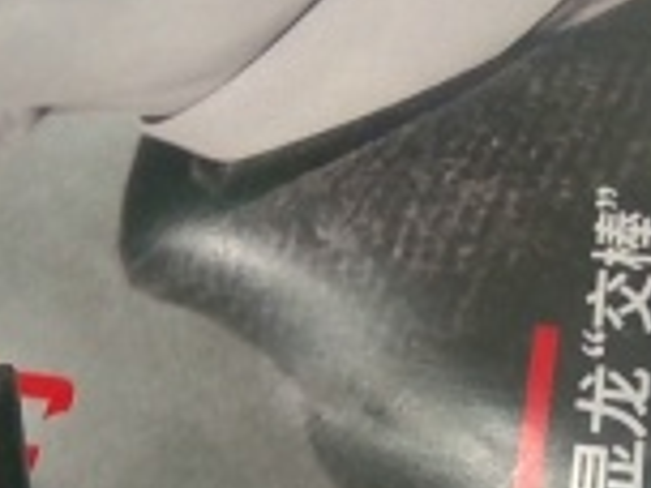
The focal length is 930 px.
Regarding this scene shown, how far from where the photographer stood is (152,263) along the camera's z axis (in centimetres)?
10.5

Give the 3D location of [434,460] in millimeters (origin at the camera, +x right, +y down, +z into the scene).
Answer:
(10, 20, 86)

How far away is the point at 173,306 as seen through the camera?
0.101 metres

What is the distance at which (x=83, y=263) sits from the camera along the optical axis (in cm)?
10.7

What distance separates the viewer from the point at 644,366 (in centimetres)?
8.7

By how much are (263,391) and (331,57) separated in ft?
0.163

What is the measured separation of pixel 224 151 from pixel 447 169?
28 millimetres

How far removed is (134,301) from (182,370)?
0.035 ft

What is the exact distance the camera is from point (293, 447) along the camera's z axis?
0.089 metres

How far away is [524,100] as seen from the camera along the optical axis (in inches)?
4.33

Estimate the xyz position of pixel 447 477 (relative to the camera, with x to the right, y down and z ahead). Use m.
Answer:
(0.011, 0.022, 0.085)

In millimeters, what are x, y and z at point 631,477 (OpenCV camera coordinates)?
(28, 21, 81)

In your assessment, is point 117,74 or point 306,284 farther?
point 117,74

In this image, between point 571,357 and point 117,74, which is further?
point 117,74

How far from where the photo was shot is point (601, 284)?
0.093 metres

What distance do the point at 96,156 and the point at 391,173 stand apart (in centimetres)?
3.8

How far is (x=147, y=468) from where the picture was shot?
9.1 cm

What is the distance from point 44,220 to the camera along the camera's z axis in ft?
0.371

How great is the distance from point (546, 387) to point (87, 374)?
0.047 metres

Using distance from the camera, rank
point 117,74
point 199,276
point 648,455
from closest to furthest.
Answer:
point 648,455, point 199,276, point 117,74

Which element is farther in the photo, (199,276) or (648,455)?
(199,276)

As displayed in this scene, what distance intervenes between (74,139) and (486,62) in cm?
5.3

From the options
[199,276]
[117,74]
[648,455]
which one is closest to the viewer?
[648,455]
